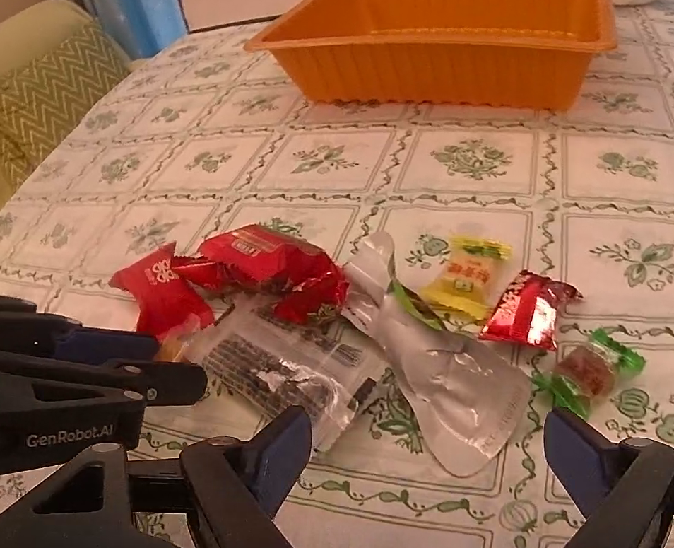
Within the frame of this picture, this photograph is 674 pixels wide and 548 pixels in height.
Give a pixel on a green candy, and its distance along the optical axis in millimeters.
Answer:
(591,365), 184 millimeters

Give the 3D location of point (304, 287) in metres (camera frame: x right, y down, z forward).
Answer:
(-0.014, 0.006, 0.232)

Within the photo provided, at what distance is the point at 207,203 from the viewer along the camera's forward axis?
358mm

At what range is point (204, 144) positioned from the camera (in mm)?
427

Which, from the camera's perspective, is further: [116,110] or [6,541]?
[116,110]

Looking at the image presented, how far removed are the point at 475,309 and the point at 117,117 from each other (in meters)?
0.469

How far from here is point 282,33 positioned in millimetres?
413

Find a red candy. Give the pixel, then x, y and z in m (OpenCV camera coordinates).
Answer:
(526, 313), at (0.079, 0.017, 0.212)

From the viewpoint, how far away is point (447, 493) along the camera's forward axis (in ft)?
0.588

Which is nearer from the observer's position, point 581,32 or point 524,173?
point 524,173

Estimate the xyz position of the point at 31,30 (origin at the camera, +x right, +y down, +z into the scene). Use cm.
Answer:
(-86.8, -65.7, 116.2)

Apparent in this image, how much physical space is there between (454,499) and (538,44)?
262 mm

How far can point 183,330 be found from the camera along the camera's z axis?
10.24 inches

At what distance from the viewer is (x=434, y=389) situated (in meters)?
0.197

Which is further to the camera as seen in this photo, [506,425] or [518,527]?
[506,425]

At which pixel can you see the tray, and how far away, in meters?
(450, 37), 0.313 meters

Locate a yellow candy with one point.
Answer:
[470, 275]

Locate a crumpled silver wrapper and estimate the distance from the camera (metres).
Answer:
(456, 377), 0.193 metres

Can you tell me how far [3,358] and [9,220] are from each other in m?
0.351

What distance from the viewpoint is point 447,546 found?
0.164 meters

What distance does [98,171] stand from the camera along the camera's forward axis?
450 millimetres

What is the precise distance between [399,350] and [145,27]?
1509mm
